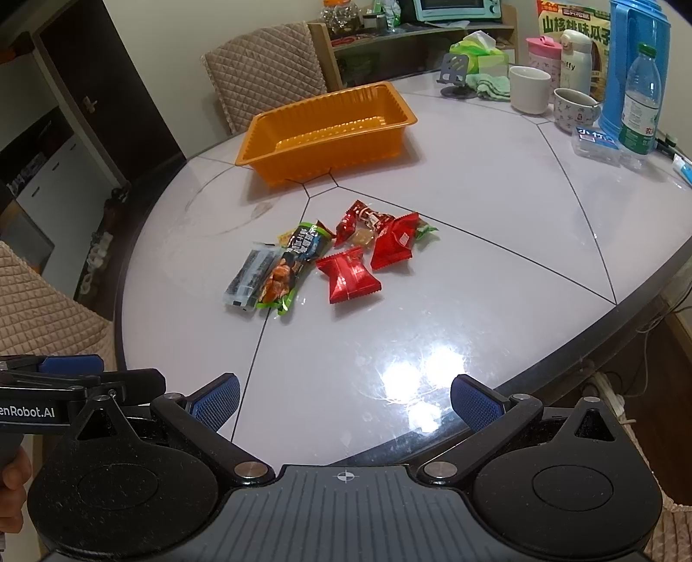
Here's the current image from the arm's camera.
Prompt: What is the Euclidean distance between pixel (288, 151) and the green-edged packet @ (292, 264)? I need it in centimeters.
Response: ~19.2 cm

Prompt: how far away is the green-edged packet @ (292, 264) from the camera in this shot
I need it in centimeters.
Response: The depth is 34.3 cm.

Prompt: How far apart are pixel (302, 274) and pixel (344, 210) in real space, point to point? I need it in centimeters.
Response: The distance is about 11.2 cm.

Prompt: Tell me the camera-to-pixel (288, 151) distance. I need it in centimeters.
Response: It's roughly 42.2 cm from the lens.

